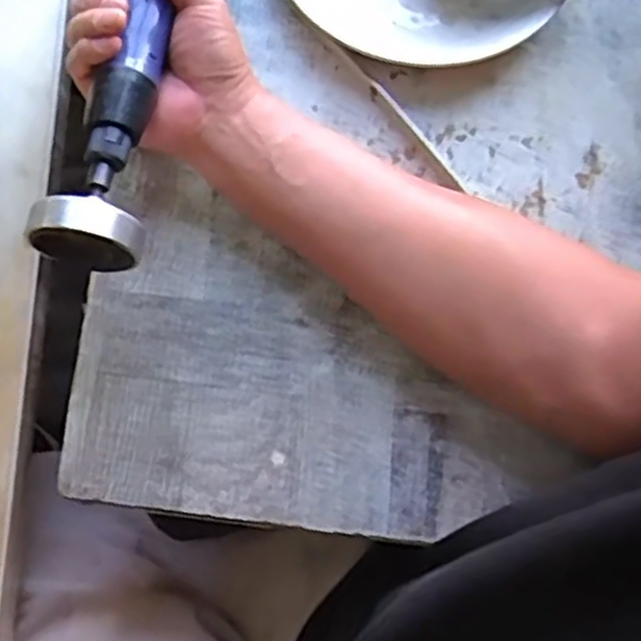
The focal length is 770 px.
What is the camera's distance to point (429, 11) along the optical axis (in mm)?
511

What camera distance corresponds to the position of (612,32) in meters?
0.525

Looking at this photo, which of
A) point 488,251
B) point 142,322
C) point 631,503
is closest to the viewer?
point 631,503

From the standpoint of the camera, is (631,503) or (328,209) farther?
(328,209)

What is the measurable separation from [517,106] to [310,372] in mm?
221

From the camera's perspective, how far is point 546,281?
1.388ft

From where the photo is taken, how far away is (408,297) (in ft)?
1.428

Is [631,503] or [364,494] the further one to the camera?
[364,494]

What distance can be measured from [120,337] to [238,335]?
0.239 feet

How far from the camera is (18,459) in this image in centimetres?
46.2

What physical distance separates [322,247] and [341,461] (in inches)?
4.92

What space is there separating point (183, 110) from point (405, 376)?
0.204 meters

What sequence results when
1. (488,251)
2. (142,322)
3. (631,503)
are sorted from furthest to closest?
(142,322), (488,251), (631,503)

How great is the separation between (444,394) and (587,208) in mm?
149

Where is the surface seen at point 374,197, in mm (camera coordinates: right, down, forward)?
(29, -70, 433)

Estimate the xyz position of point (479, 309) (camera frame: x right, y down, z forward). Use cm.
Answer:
(8.1, -0.8, 42.6)

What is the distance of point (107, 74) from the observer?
40.4 centimetres

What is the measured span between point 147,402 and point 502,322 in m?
0.206

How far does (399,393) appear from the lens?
18.82 inches

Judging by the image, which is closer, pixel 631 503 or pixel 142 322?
pixel 631 503

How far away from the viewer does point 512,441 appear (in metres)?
0.480

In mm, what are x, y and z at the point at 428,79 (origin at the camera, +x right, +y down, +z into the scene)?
(70, -158, 499)

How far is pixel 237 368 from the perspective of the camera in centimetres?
47.2
